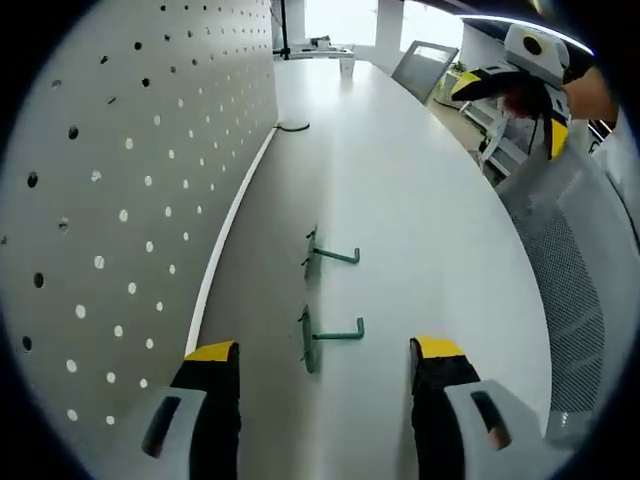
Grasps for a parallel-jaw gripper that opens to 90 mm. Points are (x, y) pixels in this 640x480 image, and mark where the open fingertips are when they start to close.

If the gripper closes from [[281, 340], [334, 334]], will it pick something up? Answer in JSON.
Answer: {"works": true}

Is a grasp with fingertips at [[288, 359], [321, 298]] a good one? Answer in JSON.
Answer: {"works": false, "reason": "slips"}

